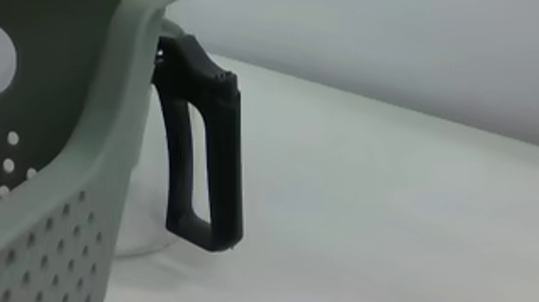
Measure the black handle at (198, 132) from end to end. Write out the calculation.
Physical size ≈ 10.4 cm
Opposite edges: (196, 39), (201, 246)
Size in pixels = √((201 - 196)² + (246 - 39)²) = 207 px
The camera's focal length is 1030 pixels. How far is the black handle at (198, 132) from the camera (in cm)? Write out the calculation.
Distance = focal length · physical size / size in pixels = 1030 · 10.4 / 207 = 51.7 cm
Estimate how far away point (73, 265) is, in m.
0.277
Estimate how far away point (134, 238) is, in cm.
55.6
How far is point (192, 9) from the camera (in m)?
0.945
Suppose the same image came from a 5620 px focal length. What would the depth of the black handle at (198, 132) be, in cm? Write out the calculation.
Distance = focal length · physical size / size in pixels = 5620 · 10.4 / 207 = 282.4 cm
